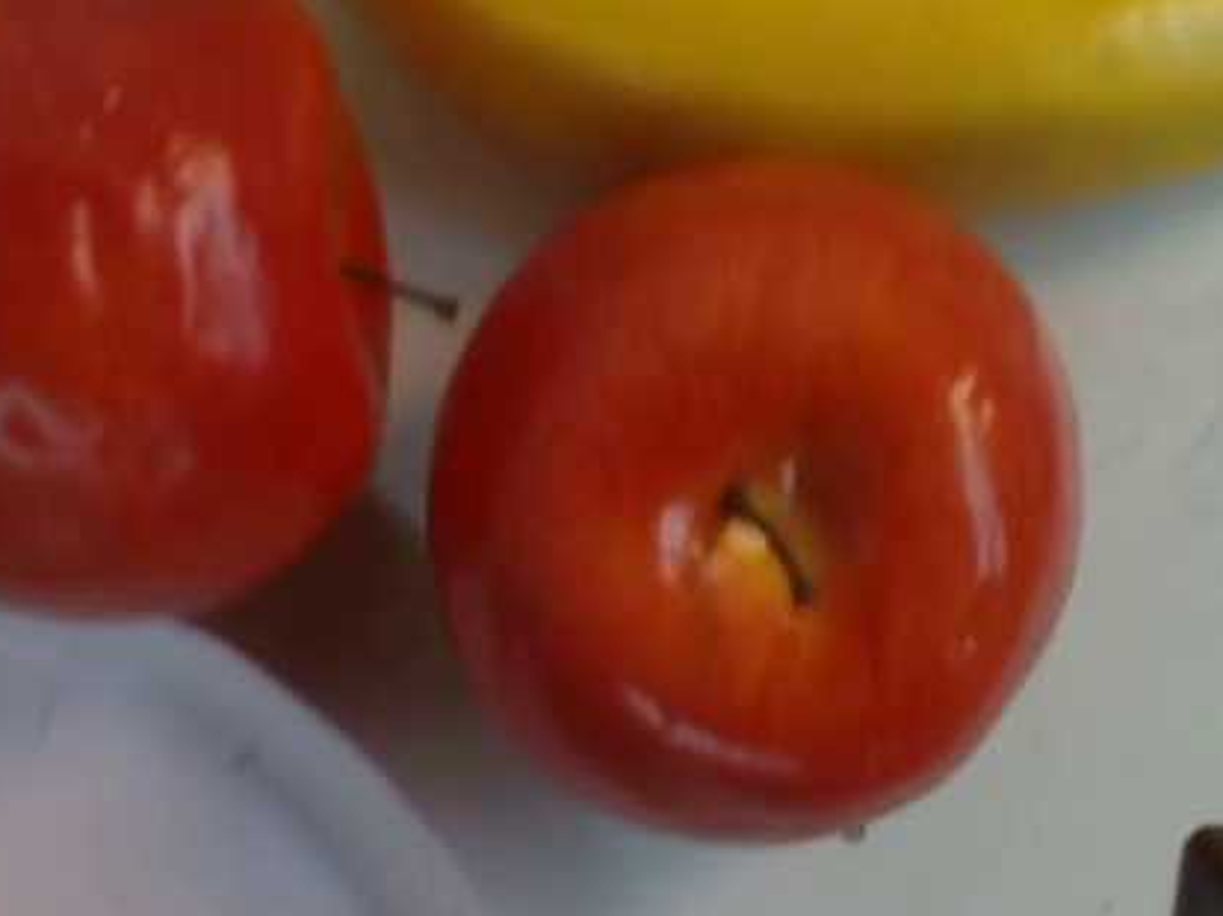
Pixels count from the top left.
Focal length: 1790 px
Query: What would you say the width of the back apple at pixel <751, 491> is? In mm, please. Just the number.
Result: 75
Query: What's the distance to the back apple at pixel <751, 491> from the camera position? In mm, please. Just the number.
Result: 197
